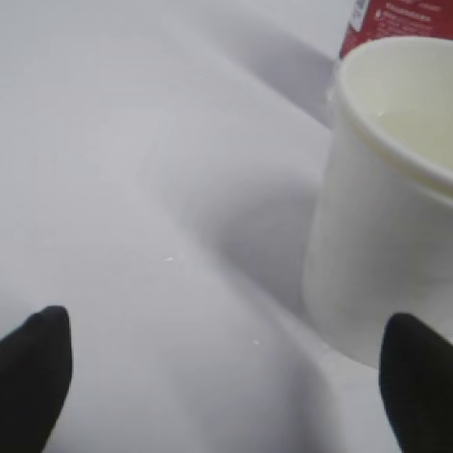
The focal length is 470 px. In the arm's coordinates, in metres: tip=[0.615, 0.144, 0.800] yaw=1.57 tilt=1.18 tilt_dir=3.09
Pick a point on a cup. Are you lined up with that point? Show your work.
Cup: at (421, 224)
Spot straight below the gripper: (215, 388)
Error right in the picture ≈ 0.040 m
Error up in the picture ≈ 0.013 m
Picture right, in the arm's axes = (cos(yaw), sin(yaw)) = (cos(1.57), sin(1.57)) = (0.001, 1.000)
Picture up, in the arm's axes = (-sin(yaw), cos(yaw)) = (-1.000, 0.001)
Move = error right · picture right + error up · picture up = 0.040 · (0.001, 1.000) + 0.013 · (-1.000, 0.001) = (-0.013, 0.040) m
Target = tip + move = (0.615, 0.144) + (-0.013, 0.040) = (0.602, 0.184) m
Distance to move = √((-0.013)² + 0.040²) = 0.042 m
Lined up (within 0.02 m)? 0.042 ≥ 0.02, so no
